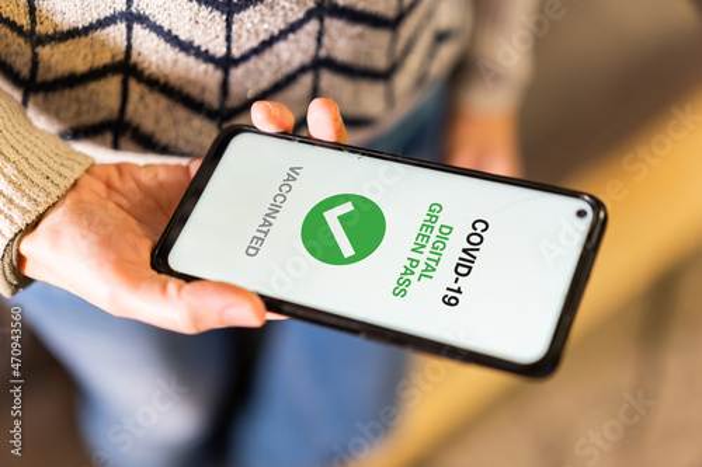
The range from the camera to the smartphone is 0.368 m.
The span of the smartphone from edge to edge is 0.065 m.
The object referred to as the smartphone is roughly 0.148 m long.
